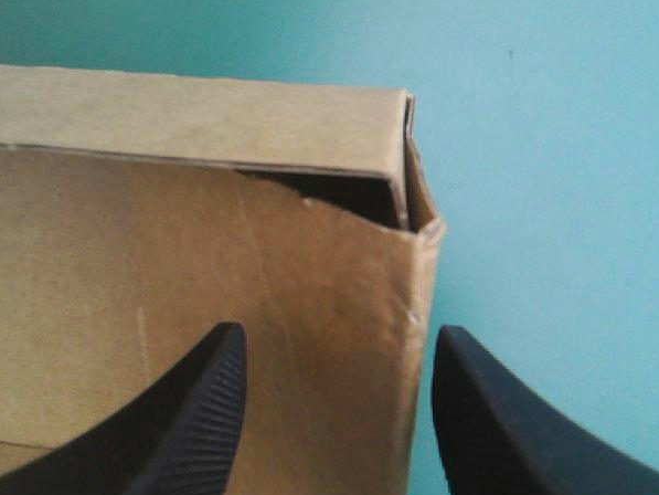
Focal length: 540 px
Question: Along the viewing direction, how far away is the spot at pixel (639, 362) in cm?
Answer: 24.6

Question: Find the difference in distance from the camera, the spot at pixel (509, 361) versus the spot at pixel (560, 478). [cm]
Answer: 18.2

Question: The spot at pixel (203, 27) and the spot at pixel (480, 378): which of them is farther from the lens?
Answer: spot at pixel (203, 27)

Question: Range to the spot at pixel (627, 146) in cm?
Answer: 24.5

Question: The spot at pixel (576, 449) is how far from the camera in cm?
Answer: 7.6

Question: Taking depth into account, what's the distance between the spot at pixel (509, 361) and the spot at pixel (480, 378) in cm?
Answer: 16.7

